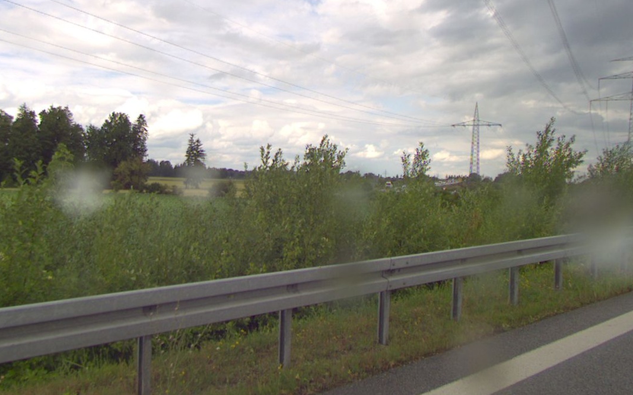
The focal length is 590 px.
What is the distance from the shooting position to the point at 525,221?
48.2 feet

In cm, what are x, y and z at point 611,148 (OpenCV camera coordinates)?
(1371, -227, 3021)

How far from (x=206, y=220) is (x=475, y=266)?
3.83 meters

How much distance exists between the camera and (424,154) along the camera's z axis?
1492 cm

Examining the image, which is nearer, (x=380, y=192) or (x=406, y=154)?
(x=380, y=192)

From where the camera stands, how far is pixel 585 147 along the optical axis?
19789mm

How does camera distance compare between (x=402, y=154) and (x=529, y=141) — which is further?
(x=529, y=141)

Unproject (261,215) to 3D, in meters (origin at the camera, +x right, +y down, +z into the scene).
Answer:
(-0.77, 0.24, 8.13)

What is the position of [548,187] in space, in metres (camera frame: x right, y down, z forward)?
(6.38, -0.30, 17.66)

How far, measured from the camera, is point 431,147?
1535cm

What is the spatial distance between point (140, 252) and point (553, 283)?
19.1 feet

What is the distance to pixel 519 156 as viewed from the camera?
2016 cm

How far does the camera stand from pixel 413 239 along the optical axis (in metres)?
9.97

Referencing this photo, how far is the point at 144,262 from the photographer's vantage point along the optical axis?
6.26m

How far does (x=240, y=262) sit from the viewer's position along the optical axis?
7.49 meters

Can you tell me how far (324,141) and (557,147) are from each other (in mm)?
9533

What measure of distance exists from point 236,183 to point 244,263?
4408 mm

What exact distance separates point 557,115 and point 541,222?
22.1ft

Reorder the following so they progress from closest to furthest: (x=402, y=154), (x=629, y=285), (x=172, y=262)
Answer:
1. (x=172, y=262)
2. (x=629, y=285)
3. (x=402, y=154)

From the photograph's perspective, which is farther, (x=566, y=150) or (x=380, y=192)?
(x=566, y=150)

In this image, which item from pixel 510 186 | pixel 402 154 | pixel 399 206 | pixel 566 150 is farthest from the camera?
pixel 566 150

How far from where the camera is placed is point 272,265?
768 centimetres

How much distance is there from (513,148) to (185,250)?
50.5 feet
